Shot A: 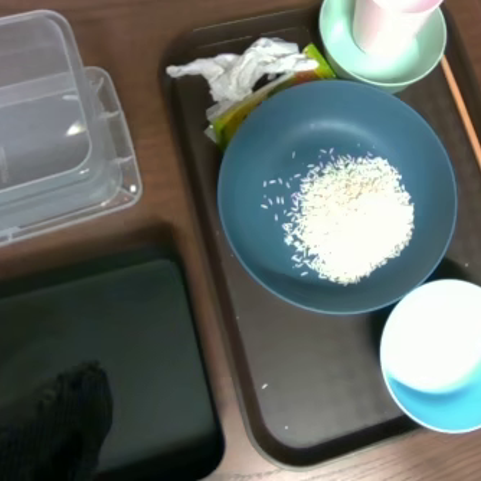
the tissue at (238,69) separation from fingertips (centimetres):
36.5
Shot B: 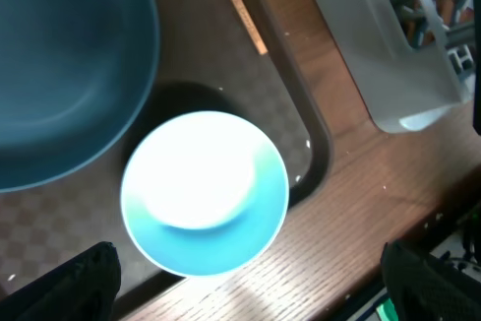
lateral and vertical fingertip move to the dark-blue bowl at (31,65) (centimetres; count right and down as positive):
[-16.2, -2.1]
